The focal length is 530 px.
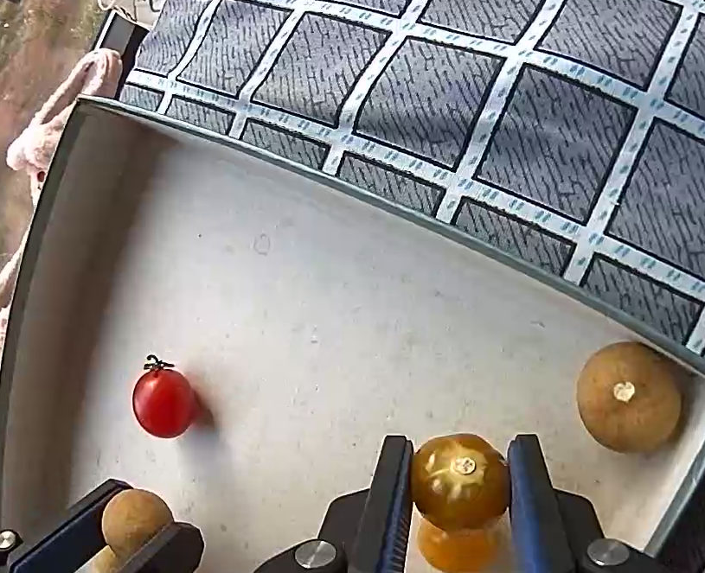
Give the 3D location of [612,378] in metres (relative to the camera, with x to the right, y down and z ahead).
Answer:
(0.057, 0.021, 0.107)

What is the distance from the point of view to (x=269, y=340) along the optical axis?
0.162 meters

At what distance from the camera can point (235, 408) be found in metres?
0.166

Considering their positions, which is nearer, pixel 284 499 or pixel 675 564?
pixel 675 564

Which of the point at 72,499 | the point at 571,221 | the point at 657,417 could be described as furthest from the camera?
the point at 72,499

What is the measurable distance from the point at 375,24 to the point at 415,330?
0.320 ft

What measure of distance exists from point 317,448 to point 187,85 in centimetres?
13.5

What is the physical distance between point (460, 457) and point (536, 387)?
1.49 inches

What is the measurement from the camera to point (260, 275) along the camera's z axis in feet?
0.537

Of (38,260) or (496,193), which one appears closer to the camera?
(496,193)

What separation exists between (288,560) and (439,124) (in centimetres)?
11.8

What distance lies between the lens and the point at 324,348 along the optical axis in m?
0.155

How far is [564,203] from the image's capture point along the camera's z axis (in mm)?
135

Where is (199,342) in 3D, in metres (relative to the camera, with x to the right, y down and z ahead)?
(-0.051, 0.018, 0.172)

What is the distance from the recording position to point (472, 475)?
4.13 inches

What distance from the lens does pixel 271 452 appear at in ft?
0.528

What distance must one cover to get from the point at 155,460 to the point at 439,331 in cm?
11.5

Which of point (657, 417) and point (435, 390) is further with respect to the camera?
point (435, 390)

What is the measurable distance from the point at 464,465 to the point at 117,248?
0.491ft

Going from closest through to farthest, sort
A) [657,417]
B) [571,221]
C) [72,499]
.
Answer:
[657,417] → [571,221] → [72,499]

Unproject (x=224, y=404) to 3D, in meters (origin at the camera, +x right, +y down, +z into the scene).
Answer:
(-0.043, 0.037, 0.168)

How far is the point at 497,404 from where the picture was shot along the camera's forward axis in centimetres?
13.6

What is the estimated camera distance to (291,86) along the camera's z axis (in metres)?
0.164
